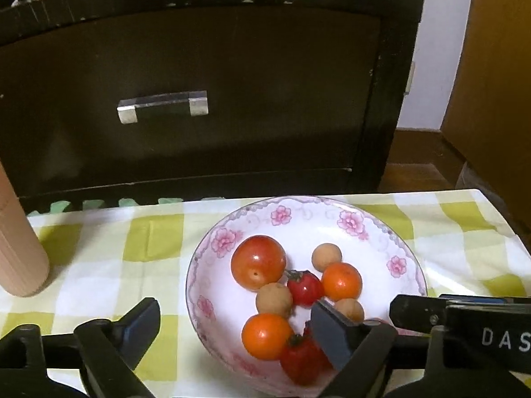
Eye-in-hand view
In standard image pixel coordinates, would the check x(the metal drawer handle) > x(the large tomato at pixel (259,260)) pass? no
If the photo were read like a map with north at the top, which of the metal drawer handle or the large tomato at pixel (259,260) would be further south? the large tomato
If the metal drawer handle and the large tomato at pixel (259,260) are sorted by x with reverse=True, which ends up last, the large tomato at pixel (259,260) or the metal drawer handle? the metal drawer handle
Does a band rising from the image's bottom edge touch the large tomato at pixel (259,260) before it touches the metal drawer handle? yes
